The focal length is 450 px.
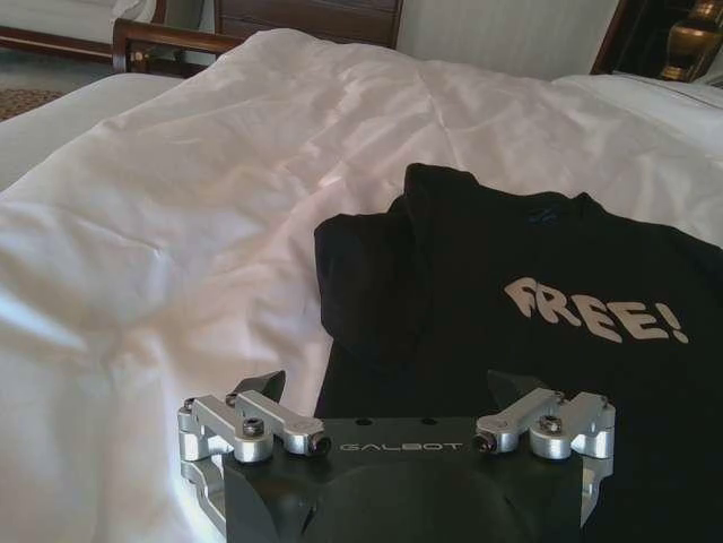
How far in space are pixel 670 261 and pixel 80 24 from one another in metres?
3.096

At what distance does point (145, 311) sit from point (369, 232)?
0.587 ft

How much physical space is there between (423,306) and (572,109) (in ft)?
3.297

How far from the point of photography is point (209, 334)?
1.015 ft

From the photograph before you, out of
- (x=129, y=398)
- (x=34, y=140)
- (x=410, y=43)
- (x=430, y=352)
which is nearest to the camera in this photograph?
(x=129, y=398)

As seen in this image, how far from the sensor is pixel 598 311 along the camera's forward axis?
0.402 m

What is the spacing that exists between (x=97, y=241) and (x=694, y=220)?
732mm

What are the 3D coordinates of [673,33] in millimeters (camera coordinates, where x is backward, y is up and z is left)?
(-2110, 1161, -1479)

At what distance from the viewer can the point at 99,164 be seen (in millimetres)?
399

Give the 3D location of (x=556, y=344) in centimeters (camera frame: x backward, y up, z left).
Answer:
(-35.3, -5.3, -15.4)

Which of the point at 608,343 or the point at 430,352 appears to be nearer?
the point at 430,352

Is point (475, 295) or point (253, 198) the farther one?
point (253, 198)

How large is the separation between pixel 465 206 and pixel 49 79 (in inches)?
122.87

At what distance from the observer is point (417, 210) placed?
43.6 cm

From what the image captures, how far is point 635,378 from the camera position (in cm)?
33.8

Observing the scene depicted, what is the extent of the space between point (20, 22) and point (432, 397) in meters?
3.299

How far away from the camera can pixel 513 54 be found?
3.264 metres

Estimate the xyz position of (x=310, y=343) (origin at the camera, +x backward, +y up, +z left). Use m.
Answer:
(-0.314, -0.046, 0.037)

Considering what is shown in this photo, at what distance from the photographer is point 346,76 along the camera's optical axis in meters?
1.065

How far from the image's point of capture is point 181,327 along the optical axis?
31.5 cm

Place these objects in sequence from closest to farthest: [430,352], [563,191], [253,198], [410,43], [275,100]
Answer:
[430,352] < [253,198] < [563,191] < [275,100] < [410,43]

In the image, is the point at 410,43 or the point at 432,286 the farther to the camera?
the point at 410,43

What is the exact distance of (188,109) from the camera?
61.1 cm
